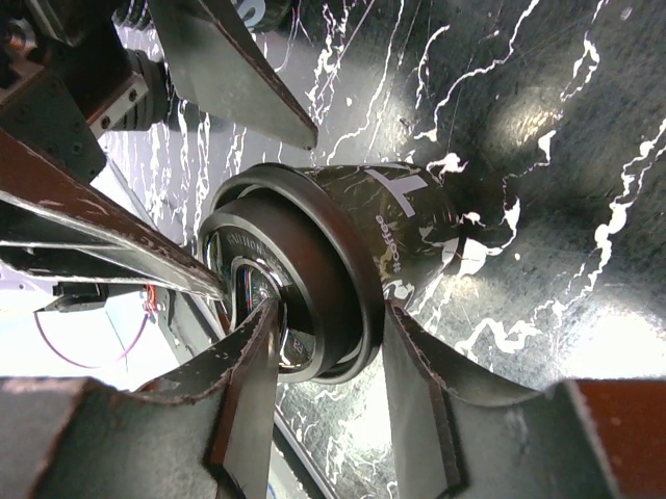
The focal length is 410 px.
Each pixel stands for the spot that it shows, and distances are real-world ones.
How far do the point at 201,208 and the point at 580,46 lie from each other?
0.381 m

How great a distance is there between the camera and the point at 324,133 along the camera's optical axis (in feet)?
0.899

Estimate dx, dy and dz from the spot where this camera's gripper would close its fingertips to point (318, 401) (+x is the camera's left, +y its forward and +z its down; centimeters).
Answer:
(1.3, 18.8, 10.3)

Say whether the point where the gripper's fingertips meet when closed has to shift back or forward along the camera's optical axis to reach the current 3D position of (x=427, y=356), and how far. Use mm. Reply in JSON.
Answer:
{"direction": "back", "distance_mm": 59}

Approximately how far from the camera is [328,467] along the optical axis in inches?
13.57

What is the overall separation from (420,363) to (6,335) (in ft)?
3.377

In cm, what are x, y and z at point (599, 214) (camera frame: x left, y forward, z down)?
(-10.4, 16.0, -1.6)

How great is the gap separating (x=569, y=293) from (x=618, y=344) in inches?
1.04

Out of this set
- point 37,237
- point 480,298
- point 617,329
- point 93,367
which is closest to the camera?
point 37,237

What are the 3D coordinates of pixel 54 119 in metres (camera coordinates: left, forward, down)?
(0.104, 0.148, -0.050)

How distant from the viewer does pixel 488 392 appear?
6.7 cm

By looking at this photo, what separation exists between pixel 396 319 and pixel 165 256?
80 millimetres

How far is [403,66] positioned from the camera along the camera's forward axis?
217 millimetres

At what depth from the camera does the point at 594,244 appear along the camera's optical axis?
16.3 cm

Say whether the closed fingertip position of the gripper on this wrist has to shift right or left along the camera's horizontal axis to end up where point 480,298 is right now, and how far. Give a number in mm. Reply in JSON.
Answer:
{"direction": "right", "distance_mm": 75}

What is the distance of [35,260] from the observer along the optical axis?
154mm

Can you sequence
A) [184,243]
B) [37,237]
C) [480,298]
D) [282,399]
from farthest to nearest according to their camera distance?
[184,243]
[282,399]
[480,298]
[37,237]

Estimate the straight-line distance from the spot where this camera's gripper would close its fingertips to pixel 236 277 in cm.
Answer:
3.8

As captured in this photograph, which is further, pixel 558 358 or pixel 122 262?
pixel 558 358

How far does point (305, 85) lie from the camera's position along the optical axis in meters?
0.280

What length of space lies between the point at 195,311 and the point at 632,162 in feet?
1.571

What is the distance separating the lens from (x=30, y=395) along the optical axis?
0.033 metres

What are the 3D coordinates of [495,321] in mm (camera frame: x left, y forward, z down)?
(-79, 202, 34)

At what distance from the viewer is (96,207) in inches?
4.90

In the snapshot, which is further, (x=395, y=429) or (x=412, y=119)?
(x=412, y=119)

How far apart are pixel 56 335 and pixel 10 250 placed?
0.893 metres

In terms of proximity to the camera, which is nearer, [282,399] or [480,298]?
[480,298]
